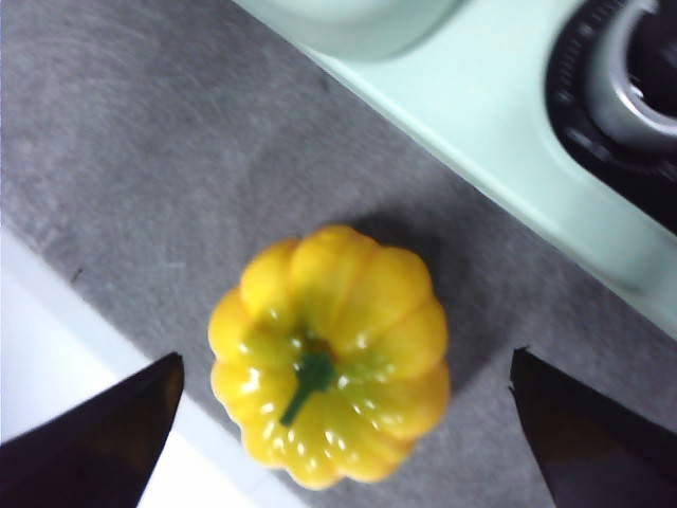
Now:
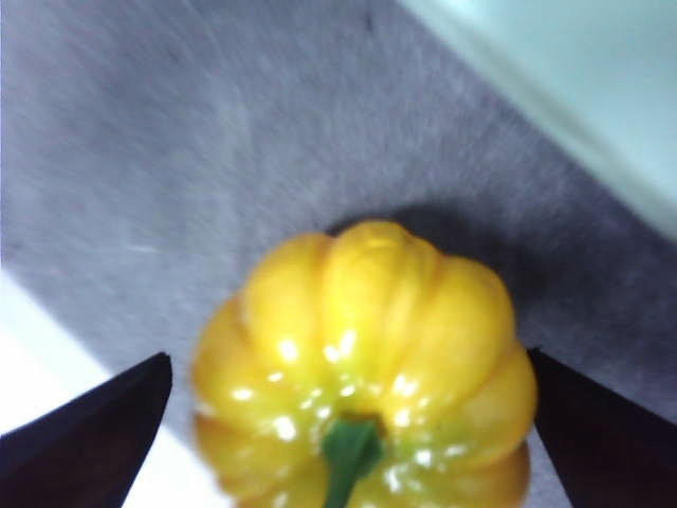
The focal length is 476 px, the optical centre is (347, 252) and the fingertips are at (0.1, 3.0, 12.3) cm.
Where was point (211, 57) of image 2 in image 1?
[215, 119]
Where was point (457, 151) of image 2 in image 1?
[396, 173]
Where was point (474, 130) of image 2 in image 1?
[407, 156]
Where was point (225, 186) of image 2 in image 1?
[232, 213]
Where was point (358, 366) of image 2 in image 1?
[317, 318]
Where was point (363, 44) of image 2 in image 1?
[322, 101]
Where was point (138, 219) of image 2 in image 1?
[170, 242]
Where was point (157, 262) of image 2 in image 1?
[186, 274]
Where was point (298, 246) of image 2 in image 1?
[278, 244]
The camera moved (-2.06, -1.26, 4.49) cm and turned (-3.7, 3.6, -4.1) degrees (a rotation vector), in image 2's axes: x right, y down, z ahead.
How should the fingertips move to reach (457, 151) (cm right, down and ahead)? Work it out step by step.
In image 1: (396, 173)
Lens distortion: small
Corrected for the turn = (396, 173) rotated by (3.7, -3.6, 4.1) degrees = (373, 144)
Disparity in x = 373 - 457 = -84 px
Pixels from centre = 373 - 347 = 26 px
Depth = (focal length × move right - pixels from centre × move ahead) / disparity = (476 × (-2.06) - 26 × 4.49) / (-84) = (-980.56 - 116.74) / (-84) = -1097.3 / (-84) = 13.1 cm
Right of the camera = (x - centre x) × depth / focal length = (457 - 347) × 13.1 / 476 = 3.0 cm
Down from the camera = (y - centre y) × depth / focal length = (151 - 252) × 13.1 / 476 = -2.8 cm
Offset = (right, down, depth) - fingertips = (3.0, -2.8, 13.1) - (0.1, 3.0, 12.3) = (2.9, -5.8, 0.8) cm
Between the fingers? no
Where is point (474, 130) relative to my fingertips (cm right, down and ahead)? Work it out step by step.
In image 1: (407, 156)
Lens distortion: small
Corrected for the turn = (407, 156) rotated by (3.7, -3.6, 4.1) degrees = (385, 128)
Disparity in x = 385 - 474 = -89 px
Pixels from centre = 385 - 347 = 38 px
Depth = (focal length × move right - pixels from centre × move ahead) / disparity = (476 × (-2.06) - 38 × 4.49) / (-89) = (-980.56 - 170.62) / (-89) = -1151.18 / (-89) = 12.9 cm
Right of the camera = (x - centre x) × depth / focal length = (474 - 347) × 12.9 / 476 = 3.4 cm
Down from the camera = (y - centre y) × depth / focal length = (130 - 252) × 12.9 / 476 = -3.3 cm
Offset = (right, down, depth) - fingertips = (3.4, -3.3, 12.9) - (0.1, 3.0, 12.3) = (3.3, -6.3, 0.6) cm
Between the fingers? no
